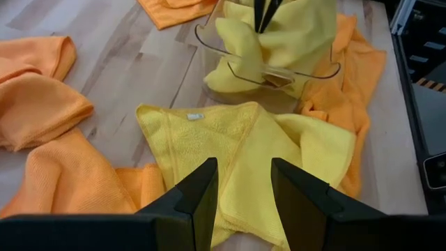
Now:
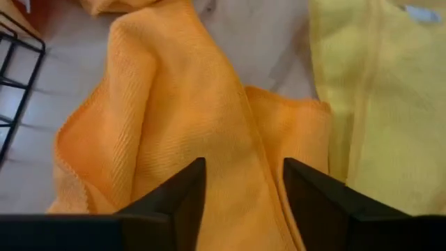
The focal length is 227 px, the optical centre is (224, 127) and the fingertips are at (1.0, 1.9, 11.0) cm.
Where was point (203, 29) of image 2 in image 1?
[88, 144]
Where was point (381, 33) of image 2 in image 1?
[170, 128]
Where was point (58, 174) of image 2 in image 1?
out of view
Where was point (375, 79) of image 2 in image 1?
[175, 147]
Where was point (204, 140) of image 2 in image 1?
[93, 201]
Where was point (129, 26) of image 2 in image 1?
[40, 152]
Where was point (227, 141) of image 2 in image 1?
[107, 198]
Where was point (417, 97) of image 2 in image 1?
[194, 150]
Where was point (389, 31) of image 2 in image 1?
[173, 126]
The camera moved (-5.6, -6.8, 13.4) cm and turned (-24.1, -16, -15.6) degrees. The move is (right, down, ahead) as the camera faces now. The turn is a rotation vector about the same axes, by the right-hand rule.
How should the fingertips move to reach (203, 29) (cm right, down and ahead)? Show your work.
Same point in image 1: (88, 144)
Lens distortion: small
Without the rotation = (88, 144) rotated by (24.1, 16, 15.6) degrees = (169, 21)
Disparity in x = 169 - 203 = -34 px
Pixels from centre = 169 - 224 = -55 px
Depth = (focal length × move right - pixels from centre × move ahead) / disparity = (227 × (-5.6) - (-55) × 13.4) / (-34) = (-1271.2 - (-737)) / (-34) = -534.2 / (-34) = 15.7 cm
Right of the camera = (x - centre x) × depth / focal length = (203 - 224) × 15.7 / 227 = -1.5 cm
Down from the camera = (y - centre y) × depth / focal length = (29 - 127) × 15.7 / 227 = -6.8 cm
Offset = (right, down, depth) - fingertips = (-1.5, -6.8, 15.7) - (1.0, 1.9, 11.0) = (-2.5, -8.7, 4.7) cm
Would the fingertips close on that exact spot? no
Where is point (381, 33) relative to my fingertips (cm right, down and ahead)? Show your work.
Same point in image 1: (170, 128)
Lens distortion: small
Without the rotation = (170, 128) rotated by (24.1, 16, 15.6) degrees = (248, 21)
Disparity in x = 248 - 381 = -133 px
Pixels from centre = 248 - 224 = 24 px
Depth = (focal length × move right - pixels from centre × move ahead) / disparity = (227 × (-5.6) - 24 × 13.4) / (-133) = (-1271.2 - 321.6) / (-133) = -1592.8 / (-133) = 12.0 cm
Right of the camera ≈ 8.4 cm
Down from the camera ≈ -5.1 cm
Offset = (right, down, depth) - fingertips = (8.4, -5.1, 12.0) - (1.0, 1.9, 11.0) = (7.4, -7.0, 1.0) cm
Would the fingertips close on that exact spot? no
